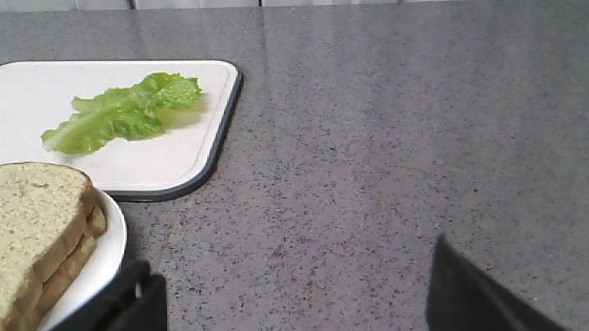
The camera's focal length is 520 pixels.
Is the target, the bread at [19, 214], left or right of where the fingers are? Left.
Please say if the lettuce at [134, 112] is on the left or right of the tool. Left.
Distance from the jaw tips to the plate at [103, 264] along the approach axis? 21.1 cm.
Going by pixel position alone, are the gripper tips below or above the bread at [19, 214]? Below.
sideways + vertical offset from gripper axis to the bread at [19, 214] 18.5 cm left, then 9.4 cm down.
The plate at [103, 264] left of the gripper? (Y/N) Y.
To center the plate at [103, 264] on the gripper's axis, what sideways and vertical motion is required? 12.9 cm left, then 12.8 cm down.
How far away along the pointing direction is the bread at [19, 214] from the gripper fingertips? 22.0 cm.
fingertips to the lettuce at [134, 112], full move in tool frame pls 15.1 cm left, then 6.9 cm down, then 38.4 cm forward.
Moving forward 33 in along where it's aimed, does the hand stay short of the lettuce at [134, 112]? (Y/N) N.
